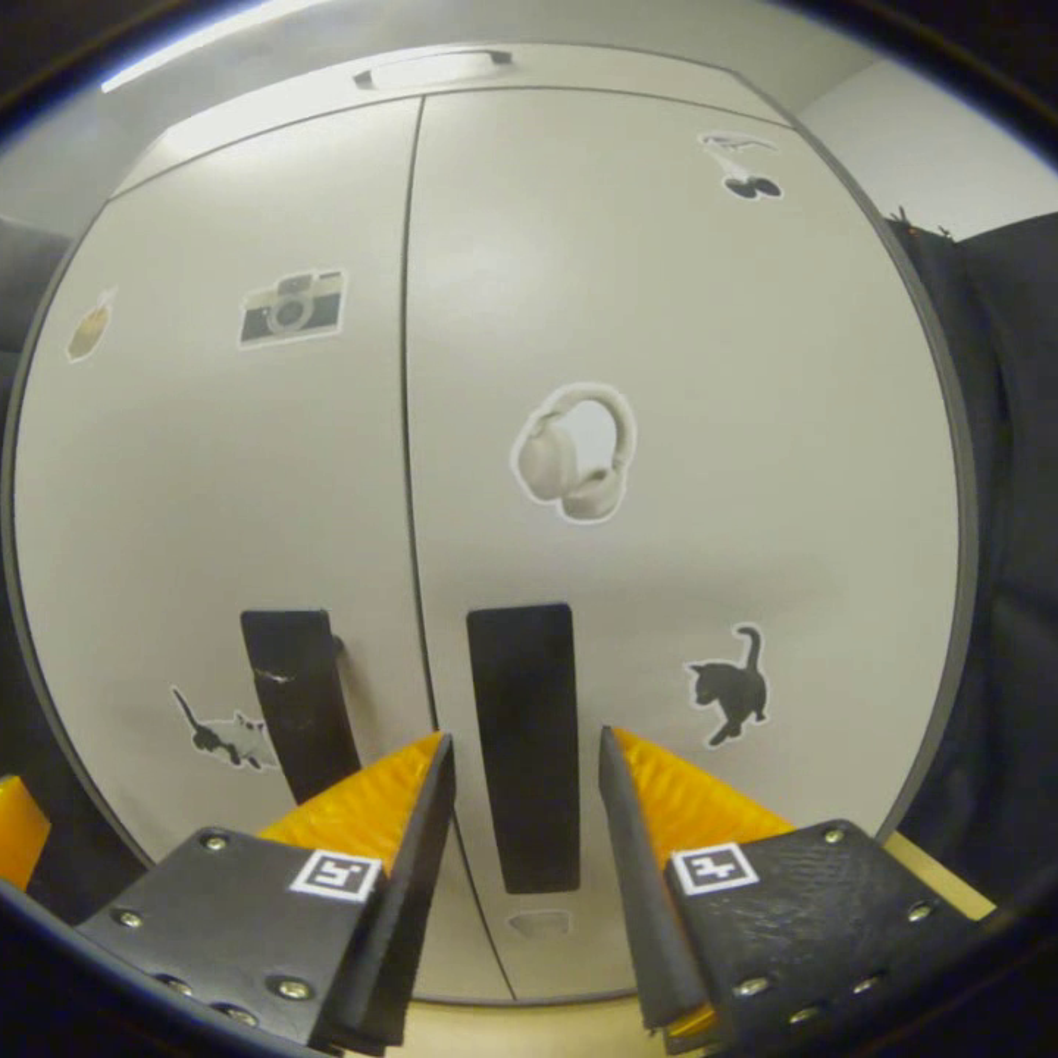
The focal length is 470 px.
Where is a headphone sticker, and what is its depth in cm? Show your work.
Location: (542, 460)
Endpoints: (519, 436), (629, 463)
Size in pixels = √((629 − 519)² + (463 − 436)²) = 113 px
Real size ≈ 4.0 cm
Depth = focal length × real size ÷ size in pixels = 470 × 4.0 ÷ 113 = 16.6 cm
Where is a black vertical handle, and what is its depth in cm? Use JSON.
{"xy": [288, 634], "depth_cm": 13.5}
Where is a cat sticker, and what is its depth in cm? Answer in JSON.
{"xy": [732, 685], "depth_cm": 16.6}
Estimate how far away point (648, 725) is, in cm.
16.7
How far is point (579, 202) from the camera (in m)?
0.156
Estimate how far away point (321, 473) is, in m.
0.161
